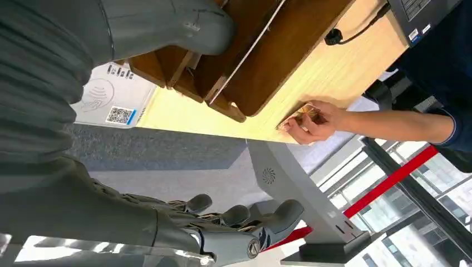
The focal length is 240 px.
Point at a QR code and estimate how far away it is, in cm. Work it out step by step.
Position in the image: (120, 115)
Edges: (109, 113), (132, 117)
Size in the image = √((132 - 109)² + (117 - 113)²) = 23 px
Real size ≈ 2.3 cm
Depth = focal length × real size / size in the image = 240 × 2.3 / 23 = 24.0 cm
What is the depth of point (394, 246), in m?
3.074
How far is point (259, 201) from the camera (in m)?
3.526
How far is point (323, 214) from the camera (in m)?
1.134
